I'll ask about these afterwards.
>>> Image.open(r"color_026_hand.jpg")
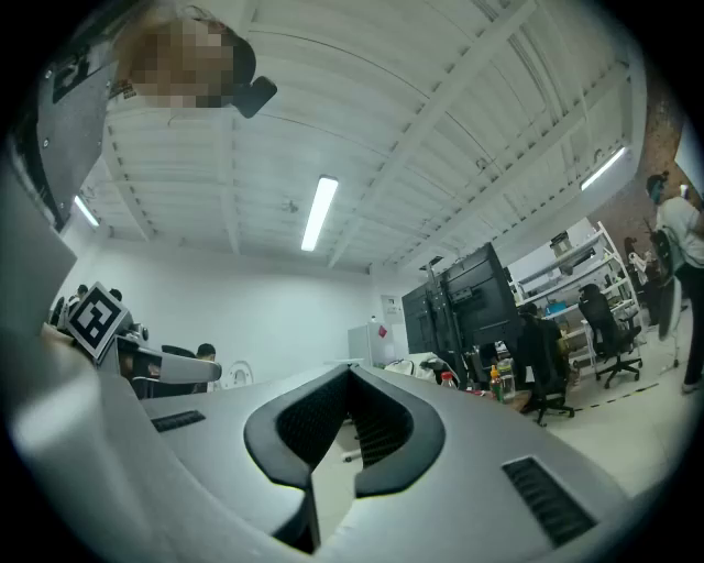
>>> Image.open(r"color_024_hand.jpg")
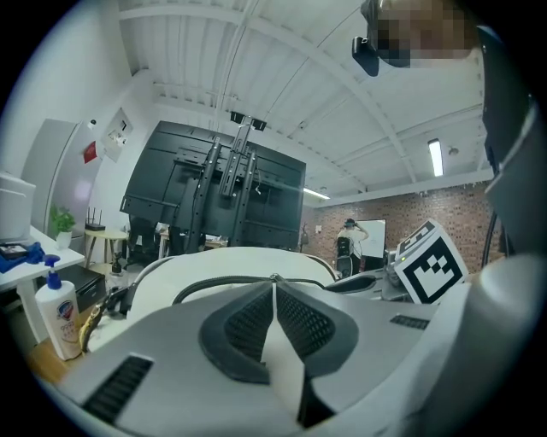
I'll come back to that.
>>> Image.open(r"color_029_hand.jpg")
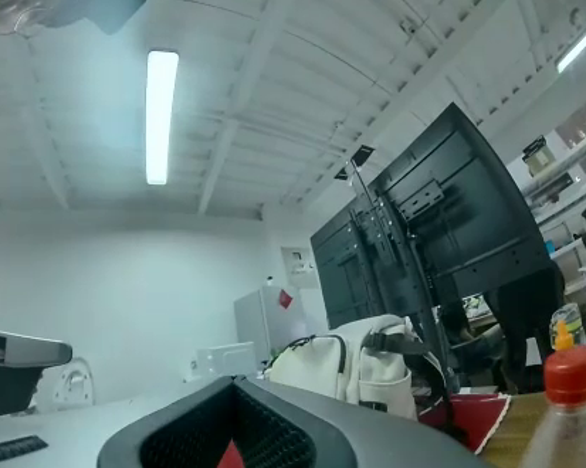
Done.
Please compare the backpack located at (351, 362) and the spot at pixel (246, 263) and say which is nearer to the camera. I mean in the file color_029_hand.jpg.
It's the backpack located at (351, 362).
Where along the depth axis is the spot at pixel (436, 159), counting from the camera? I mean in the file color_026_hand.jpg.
I'd say 5.3 feet.
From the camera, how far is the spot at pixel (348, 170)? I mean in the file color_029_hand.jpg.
That's 4.0 feet.
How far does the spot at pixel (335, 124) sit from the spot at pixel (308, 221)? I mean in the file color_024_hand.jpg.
The distance is about 13.8 feet.
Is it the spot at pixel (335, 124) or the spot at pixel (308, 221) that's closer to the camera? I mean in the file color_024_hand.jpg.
The spot at pixel (335, 124), by the look of it.
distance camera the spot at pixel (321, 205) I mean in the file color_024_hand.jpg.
I'd estimate 17.0 feet.
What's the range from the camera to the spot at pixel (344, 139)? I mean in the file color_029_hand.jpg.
Its depth is about 8.6 feet.
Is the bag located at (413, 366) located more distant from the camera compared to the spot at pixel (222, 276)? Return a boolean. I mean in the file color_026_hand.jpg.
False
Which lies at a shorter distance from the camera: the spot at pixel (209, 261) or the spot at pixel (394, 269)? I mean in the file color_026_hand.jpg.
The spot at pixel (209, 261) is closer to the camera.
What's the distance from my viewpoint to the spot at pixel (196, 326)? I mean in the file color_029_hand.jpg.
That's 6.4 feet.
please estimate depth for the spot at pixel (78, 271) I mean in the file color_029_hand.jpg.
I'd estimate 5.0 feet.
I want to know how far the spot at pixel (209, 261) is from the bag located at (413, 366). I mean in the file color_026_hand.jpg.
Somewhere around 11.0 feet.
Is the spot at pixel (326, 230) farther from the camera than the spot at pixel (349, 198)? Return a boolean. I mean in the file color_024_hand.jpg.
True
